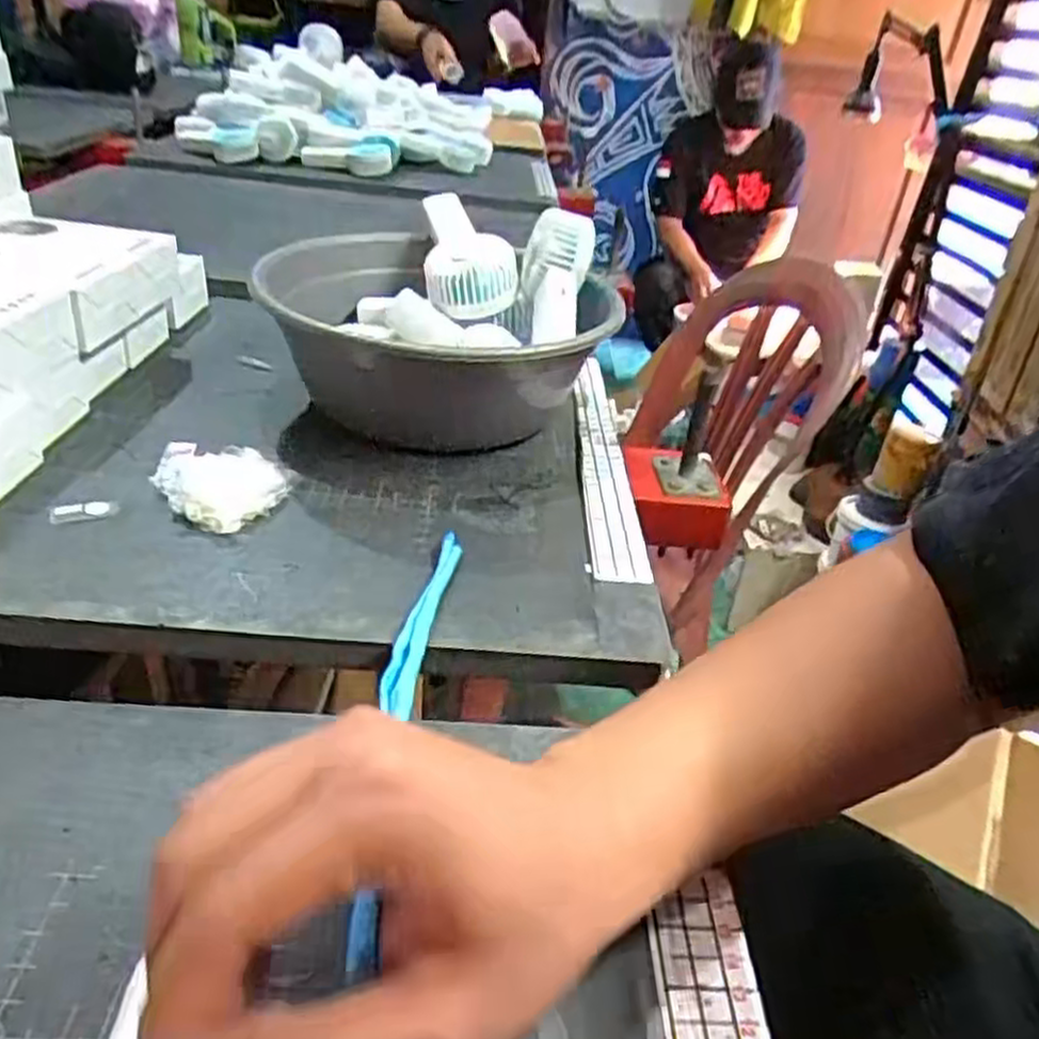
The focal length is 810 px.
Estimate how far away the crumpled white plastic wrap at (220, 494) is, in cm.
46.4
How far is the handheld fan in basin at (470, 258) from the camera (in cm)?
59.3
